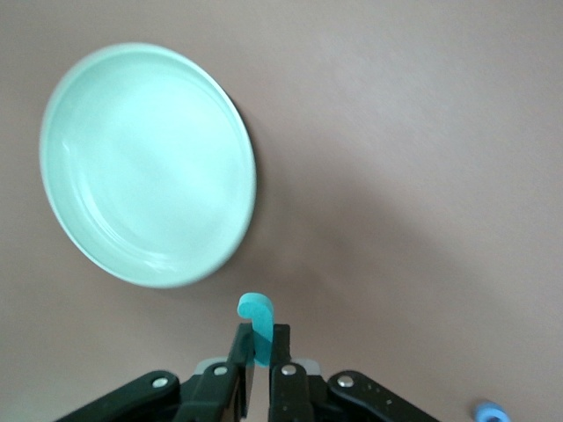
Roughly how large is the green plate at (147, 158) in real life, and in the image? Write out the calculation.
Actual size ≈ 20.1 cm
Edge pixels: (92, 55), (203, 277)
Size in the image = √((203 - 92)² + (277 - 55)²) = 248 px
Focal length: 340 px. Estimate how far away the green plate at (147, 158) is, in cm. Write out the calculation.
Distance = focal length · actual size / size in the image = 340 · 20.1 / 248 = 27.6 cm
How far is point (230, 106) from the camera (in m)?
0.25
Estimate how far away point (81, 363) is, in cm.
37.0
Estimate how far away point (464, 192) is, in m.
0.25
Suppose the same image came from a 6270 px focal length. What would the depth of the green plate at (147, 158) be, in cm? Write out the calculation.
Distance = focal length · actual size / size in the image = 6270 · 20.1 / 248 = 508.2 cm
